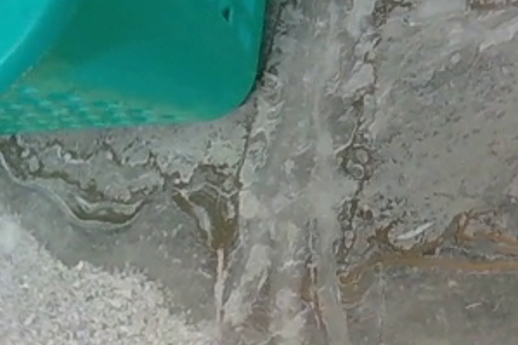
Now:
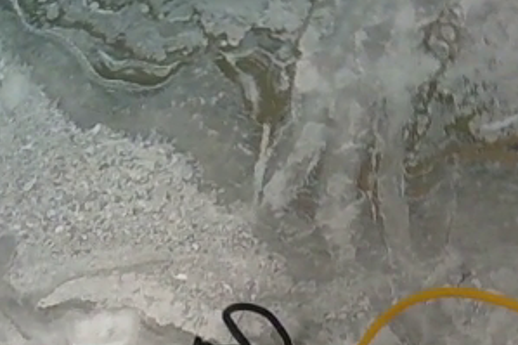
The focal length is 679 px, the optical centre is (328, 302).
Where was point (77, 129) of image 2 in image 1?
[64, 266]
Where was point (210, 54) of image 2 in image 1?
[167, 191]
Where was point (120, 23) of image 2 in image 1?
[90, 170]
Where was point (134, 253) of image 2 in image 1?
out of view
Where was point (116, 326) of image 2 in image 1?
out of view
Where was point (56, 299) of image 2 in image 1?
out of view
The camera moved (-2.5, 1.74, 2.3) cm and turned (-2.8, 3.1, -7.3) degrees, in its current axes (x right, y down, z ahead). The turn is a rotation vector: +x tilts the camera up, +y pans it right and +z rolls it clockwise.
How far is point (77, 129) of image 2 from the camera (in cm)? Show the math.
Match in image 1: (64, 266)
Lens distortion: small
Corrected for the turn = (64, 266) rotated by (2.8, -3.1, 7.3) degrees = (28, 195)
Parallax in y = 195 - 129 = 66 px
Pixels from centre = 195 - 302 = -107 px
Depth = (focal length × move down - pixels from centre × move ahead) / parallax = (679 × 1.74 - (-107) × 2.3) / 66 = (1181.46 - (-246.1)) / 66 = 1427.56 / 66 = 21.6 cm
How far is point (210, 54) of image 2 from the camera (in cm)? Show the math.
Match in image 1: (167, 191)
Lens distortion: small
Corrected for the turn = (167, 191) rotated by (2.8, -3.1, 7.3) degrees = (144, 132)
Parallax in y = 132 - 54 = 78 px
Pixels from centre = 132 - 302 = -170 px
Depth = (focal length × move down - pixels from centre × move ahead) / parallax = (679 × 1.74 - (-170) × 2.3) / 78 = (1181.46 - (-391)) / 78 = 1572.46 / 78 = 20.2 cm
